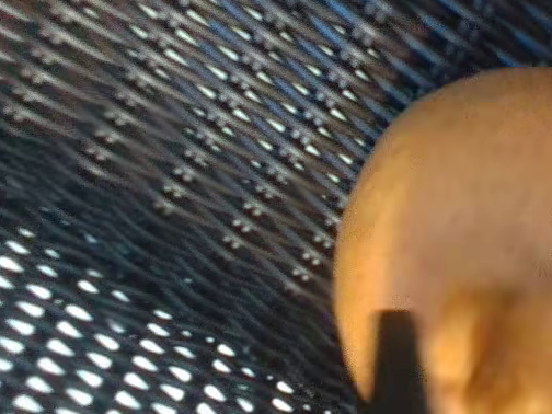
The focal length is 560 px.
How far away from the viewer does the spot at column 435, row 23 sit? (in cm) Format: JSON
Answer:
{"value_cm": 18.3}
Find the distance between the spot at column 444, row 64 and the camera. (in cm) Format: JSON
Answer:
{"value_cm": 18.6}
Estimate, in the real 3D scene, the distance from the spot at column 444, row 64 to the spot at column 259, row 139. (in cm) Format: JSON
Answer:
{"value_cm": 6.9}
